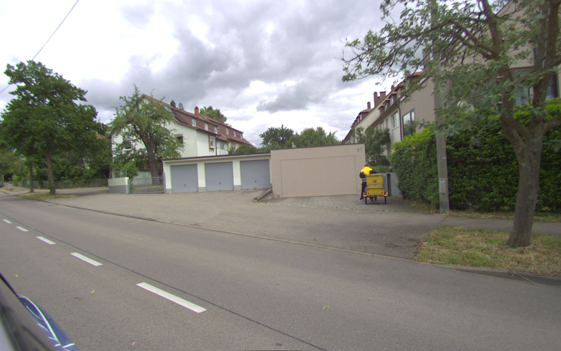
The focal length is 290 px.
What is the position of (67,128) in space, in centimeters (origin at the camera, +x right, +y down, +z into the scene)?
(-1778, -379, 2490)

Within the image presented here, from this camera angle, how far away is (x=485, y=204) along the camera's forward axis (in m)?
8.40

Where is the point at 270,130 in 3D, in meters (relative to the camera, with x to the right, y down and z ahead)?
(-0.88, -6.14, 41.87)

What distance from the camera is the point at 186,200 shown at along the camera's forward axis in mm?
17066

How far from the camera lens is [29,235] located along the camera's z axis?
28.2 ft

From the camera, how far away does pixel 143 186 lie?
98.5 feet

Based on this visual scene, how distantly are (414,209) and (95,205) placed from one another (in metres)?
17.3

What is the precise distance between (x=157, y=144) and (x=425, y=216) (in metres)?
28.4

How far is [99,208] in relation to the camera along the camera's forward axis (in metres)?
15.9

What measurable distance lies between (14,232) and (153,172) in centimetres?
2036

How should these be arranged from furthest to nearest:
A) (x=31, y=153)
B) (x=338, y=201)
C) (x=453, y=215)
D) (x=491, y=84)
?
(x=31, y=153), (x=338, y=201), (x=453, y=215), (x=491, y=84)

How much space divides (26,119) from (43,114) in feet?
5.77

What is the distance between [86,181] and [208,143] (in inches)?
780

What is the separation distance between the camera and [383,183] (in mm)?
11828

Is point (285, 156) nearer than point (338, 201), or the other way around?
point (338, 201)

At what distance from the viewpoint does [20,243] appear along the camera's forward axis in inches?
291

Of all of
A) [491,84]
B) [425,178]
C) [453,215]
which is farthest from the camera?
[425,178]

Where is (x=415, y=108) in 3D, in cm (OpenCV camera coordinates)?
(1003, -461, 2106)

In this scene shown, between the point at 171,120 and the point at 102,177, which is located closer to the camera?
the point at 171,120

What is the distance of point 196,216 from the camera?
11170 millimetres

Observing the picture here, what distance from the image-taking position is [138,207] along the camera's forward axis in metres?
15.1

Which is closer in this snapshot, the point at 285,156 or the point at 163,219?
the point at 163,219

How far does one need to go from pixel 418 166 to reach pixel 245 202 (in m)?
7.92
